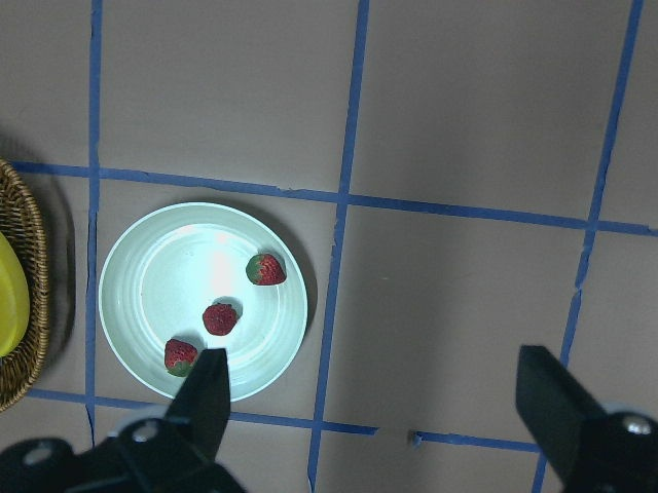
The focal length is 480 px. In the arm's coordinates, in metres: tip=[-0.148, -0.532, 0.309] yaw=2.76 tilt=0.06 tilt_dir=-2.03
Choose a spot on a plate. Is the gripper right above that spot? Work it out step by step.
Plate: at (165, 288)
Going straight down, the gripper lands at: (355, 237)
Gap right in the picture ≈ -0.186 m
Gap up in the picture ≈ -0.048 m
Picture right, in the arm's axes = (cos(yaw), sin(yaw)) = (cos(2.76), sin(2.76)) = (-0.928, 0.372)
Picture up, in the arm's axes = (-sin(yaw), cos(yaw)) = (-0.372, -0.928)
Move = gap right × picture right + gap up × picture up = -0.186 × (-0.928, 0.372) + (-0.048) × (-0.372, -0.928) = (0.190, -0.025) m
New position = tip + move = (-0.148, -0.532) + (0.190, -0.025) = (0.042, -0.557) m
Length of the move = √(0.190² + (-0.025)²) = 0.192 m
Lined up (within 0.02 m)? 0.192 ≥ 0.02, so no
